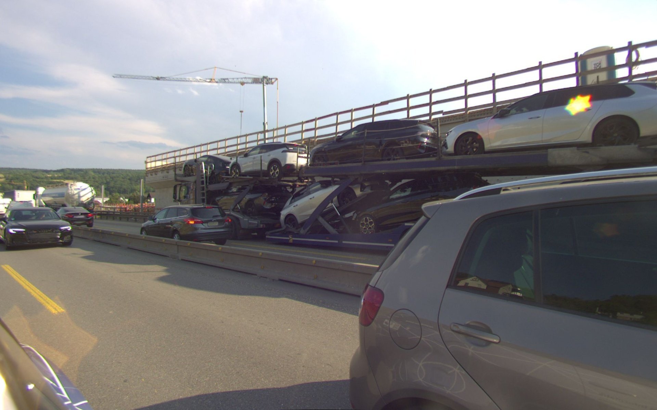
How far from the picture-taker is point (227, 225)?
36.3ft

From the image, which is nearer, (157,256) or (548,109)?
(548,109)

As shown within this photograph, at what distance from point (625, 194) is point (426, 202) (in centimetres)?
75

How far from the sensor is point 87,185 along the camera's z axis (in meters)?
34.3

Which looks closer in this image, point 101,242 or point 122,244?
point 122,244

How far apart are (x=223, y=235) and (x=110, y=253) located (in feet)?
11.9

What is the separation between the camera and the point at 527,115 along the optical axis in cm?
744

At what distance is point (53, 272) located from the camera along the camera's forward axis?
783 centimetres

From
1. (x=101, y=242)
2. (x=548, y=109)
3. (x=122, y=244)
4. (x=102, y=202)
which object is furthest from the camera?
(x=102, y=202)

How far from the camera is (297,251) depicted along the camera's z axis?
35.4 feet

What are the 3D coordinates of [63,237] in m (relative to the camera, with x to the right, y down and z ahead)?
(-9.92, 1.25, 13.03)

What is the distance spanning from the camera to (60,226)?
1288cm

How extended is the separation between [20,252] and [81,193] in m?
25.9

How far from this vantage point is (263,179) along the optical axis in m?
13.2

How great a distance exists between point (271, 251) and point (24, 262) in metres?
6.61

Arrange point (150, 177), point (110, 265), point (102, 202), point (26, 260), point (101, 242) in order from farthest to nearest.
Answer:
point (102, 202) > point (150, 177) > point (101, 242) > point (26, 260) > point (110, 265)

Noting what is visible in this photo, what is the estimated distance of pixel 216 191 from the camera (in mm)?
15031

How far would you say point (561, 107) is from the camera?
23.3ft

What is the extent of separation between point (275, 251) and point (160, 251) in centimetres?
341

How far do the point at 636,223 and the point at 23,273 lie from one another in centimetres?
1027

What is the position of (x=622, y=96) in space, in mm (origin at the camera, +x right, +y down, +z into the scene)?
(5708, -1995, 6518)

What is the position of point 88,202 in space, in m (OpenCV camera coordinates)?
(-23.22, -0.16, 33.78)

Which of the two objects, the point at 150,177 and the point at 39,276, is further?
the point at 150,177
